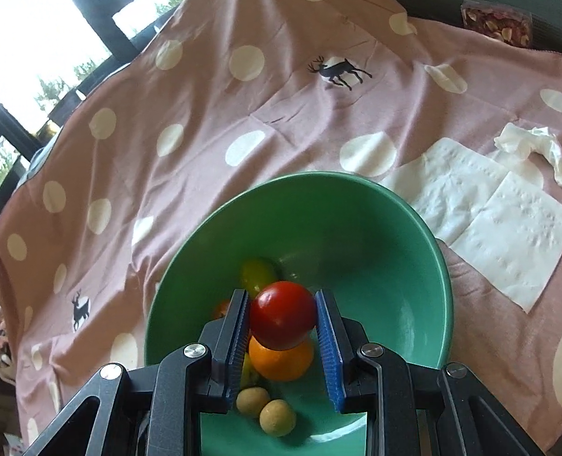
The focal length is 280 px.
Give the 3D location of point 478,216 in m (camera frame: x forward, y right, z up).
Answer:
(0.196, 0.164, 0.009)

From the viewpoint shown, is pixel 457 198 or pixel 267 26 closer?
pixel 457 198

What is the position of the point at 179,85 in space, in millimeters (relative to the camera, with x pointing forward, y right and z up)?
(469, -194, 270)

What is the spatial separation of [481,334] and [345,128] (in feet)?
0.877

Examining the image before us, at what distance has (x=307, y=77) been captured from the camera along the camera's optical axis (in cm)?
41.1

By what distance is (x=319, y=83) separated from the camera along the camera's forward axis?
392 mm

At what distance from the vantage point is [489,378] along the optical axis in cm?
12.8

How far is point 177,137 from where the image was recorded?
45.9 centimetres

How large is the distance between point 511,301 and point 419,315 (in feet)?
0.254

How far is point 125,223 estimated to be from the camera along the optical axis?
42.8cm

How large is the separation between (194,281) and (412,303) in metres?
0.167

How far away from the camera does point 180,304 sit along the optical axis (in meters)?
0.213

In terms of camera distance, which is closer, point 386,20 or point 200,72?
point 386,20

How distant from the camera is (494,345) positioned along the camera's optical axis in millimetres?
139

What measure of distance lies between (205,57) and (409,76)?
1.193ft

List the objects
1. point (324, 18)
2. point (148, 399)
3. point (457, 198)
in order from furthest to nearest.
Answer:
point (324, 18), point (457, 198), point (148, 399)

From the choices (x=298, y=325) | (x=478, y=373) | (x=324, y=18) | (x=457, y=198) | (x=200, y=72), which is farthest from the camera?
(x=200, y=72)

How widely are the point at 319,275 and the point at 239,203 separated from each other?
86 millimetres

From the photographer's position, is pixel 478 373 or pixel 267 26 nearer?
pixel 478 373

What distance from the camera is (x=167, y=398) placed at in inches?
2.19

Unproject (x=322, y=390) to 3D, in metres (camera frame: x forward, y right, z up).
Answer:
(0.178, 0.029, -0.116)

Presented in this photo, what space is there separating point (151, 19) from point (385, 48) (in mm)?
1108

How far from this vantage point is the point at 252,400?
176 millimetres
